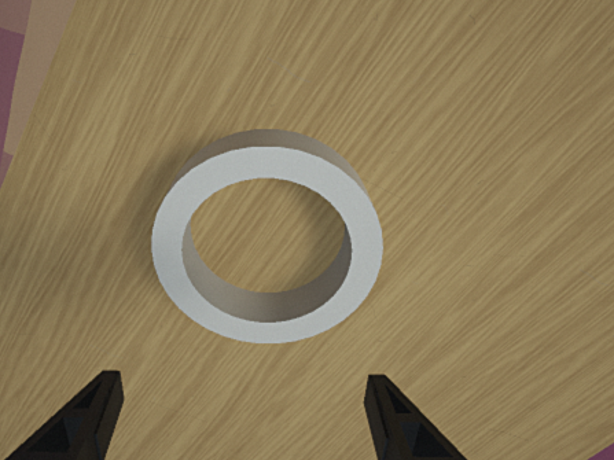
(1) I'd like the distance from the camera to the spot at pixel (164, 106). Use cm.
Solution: About 19.2 centimetres
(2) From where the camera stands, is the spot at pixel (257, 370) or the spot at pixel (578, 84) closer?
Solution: The spot at pixel (578, 84)
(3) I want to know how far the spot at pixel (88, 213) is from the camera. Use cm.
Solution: About 21.4 centimetres
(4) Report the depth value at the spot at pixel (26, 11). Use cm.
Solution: About 17.1 centimetres
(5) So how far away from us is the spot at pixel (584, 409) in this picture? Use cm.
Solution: About 29.9 centimetres
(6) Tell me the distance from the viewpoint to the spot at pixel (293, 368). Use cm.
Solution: About 27.1 centimetres
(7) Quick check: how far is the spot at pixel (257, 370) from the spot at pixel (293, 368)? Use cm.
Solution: About 2.1 centimetres
